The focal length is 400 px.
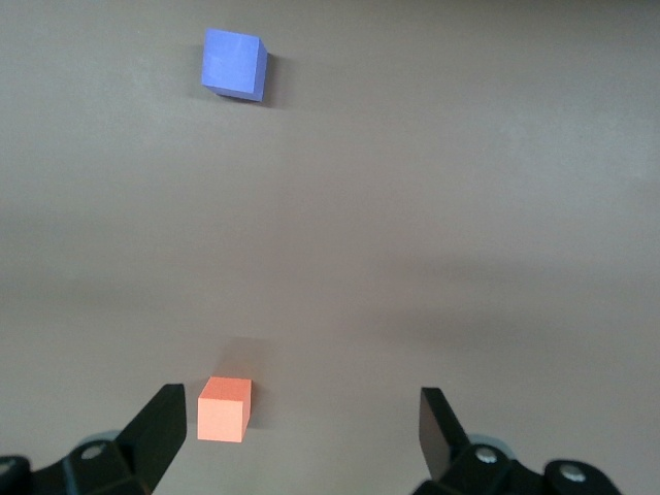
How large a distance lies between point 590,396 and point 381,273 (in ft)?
1.253

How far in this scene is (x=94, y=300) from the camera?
1.839 ft

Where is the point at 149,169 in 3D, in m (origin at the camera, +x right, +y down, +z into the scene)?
(-0.242, -0.105, 0.524)

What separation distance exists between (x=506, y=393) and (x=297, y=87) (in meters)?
0.535

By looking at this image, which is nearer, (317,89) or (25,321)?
(317,89)

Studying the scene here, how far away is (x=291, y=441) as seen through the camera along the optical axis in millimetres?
614

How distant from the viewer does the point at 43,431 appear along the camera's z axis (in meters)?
0.602

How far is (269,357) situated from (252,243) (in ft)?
0.559

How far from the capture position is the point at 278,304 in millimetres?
567

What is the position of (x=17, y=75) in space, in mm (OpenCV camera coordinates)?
(-396, -218, 497)

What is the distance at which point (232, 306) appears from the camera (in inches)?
22.30

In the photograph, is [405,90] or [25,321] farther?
[25,321]

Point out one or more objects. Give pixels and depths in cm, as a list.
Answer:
- purple block (234, 64): 44.2 cm
- orange block (223, 408): 53.6 cm

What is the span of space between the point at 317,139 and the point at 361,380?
351 mm

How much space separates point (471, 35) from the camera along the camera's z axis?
0.497 m

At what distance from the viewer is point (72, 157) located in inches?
20.42

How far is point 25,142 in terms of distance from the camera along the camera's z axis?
0.514 meters

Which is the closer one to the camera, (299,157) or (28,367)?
(299,157)
